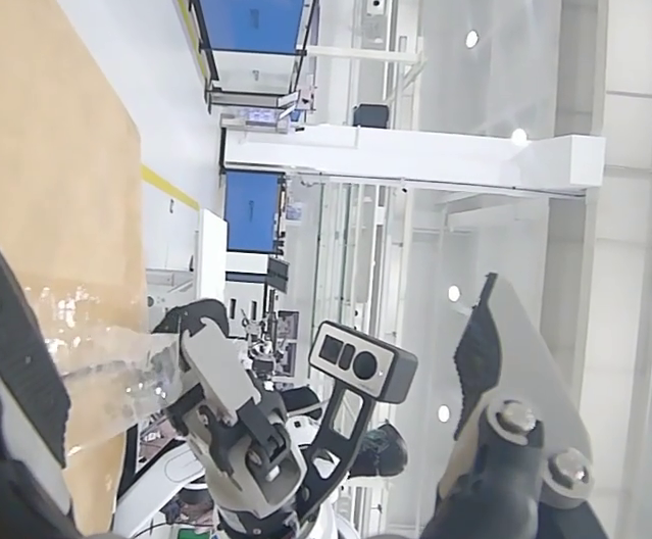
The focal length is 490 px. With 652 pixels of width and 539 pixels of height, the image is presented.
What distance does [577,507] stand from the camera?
0.269ft

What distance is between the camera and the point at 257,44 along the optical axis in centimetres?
458.9

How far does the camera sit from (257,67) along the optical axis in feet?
16.927

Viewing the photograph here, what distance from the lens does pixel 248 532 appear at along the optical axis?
292 millimetres

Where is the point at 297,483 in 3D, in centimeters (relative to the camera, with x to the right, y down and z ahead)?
(-1.6, 11.9, 27.3)

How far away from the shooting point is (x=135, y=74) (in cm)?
279.3

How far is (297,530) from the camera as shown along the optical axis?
297 millimetres

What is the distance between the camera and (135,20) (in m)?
2.631

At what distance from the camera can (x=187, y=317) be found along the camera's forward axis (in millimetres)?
253

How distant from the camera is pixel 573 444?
8.7 cm
